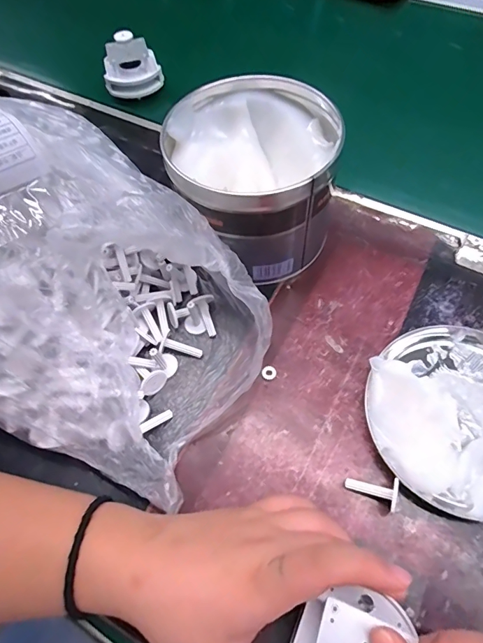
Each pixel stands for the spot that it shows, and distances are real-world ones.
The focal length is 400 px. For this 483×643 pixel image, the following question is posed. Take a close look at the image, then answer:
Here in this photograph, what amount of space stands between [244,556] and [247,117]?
1.023 feet

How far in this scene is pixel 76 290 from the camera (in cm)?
27.2

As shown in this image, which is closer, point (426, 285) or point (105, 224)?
point (105, 224)

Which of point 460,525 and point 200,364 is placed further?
point 200,364

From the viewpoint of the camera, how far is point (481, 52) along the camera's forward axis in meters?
0.532

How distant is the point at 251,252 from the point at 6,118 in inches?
7.15

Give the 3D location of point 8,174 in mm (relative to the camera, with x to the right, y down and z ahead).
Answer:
(-143, -90, 248)

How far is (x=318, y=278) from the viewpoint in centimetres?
33.8

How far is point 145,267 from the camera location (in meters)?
0.324

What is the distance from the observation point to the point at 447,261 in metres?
0.341

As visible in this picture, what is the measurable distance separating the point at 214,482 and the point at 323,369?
0.112 metres

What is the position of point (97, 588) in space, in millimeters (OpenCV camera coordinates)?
(-70, 130, 195)

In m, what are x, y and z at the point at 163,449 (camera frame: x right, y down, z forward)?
(-0.053, 0.087, 0.274)

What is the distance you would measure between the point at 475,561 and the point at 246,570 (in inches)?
5.76

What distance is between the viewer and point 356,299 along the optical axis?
327 millimetres

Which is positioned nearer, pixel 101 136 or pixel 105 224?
pixel 105 224

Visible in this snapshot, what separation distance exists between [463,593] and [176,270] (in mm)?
286

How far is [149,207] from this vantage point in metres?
0.250

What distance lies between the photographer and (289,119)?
0.320 m

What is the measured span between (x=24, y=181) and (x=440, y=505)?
331 mm

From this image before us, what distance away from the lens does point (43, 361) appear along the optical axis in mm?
274

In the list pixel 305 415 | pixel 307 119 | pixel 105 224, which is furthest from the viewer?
pixel 307 119

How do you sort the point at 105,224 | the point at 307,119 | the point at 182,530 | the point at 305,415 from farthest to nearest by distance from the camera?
the point at 307,119 > the point at 305,415 > the point at 105,224 > the point at 182,530
